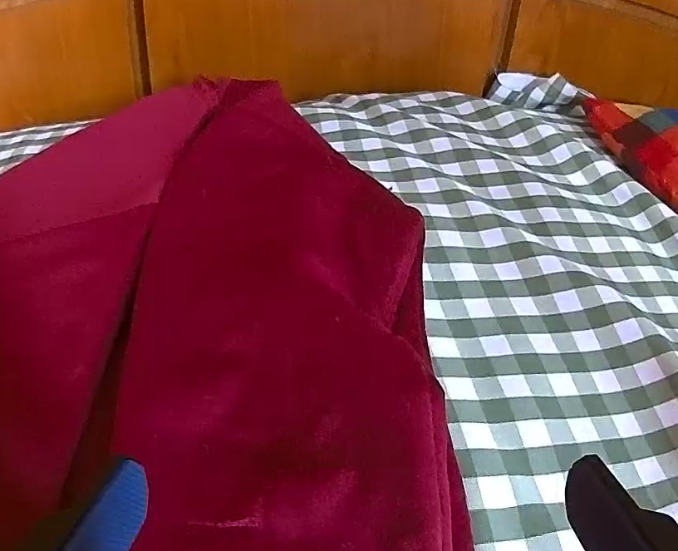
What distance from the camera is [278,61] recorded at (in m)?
0.491

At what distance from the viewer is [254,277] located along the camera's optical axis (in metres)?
0.229

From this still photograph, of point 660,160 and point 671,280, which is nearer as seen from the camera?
point 671,280

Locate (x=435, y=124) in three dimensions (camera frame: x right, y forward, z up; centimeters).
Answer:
(8.4, 43.3, 13.4)

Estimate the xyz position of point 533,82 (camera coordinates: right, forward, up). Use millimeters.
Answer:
(217, 527, 223)

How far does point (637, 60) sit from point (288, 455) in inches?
24.94

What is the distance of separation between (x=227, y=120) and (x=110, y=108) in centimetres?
21.9

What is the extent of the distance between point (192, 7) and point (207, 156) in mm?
230

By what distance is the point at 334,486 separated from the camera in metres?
0.163

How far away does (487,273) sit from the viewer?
0.296 m

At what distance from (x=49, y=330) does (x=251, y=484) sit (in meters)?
0.125

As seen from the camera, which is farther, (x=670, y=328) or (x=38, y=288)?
(x=670, y=328)

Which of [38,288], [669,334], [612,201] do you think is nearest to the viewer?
[38,288]

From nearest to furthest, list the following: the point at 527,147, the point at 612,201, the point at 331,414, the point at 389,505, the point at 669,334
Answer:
the point at 389,505 < the point at 331,414 < the point at 669,334 < the point at 612,201 < the point at 527,147

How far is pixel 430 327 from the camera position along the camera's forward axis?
0.262m

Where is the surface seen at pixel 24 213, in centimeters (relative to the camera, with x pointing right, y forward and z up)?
(-19.0, 26.9, 4.1)

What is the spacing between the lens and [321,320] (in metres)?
0.210

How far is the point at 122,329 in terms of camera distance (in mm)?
224

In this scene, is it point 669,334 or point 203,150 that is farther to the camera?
point 203,150

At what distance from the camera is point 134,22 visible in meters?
0.433

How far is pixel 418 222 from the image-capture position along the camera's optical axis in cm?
29.0

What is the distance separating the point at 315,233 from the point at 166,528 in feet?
0.519

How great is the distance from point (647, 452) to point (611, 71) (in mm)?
518
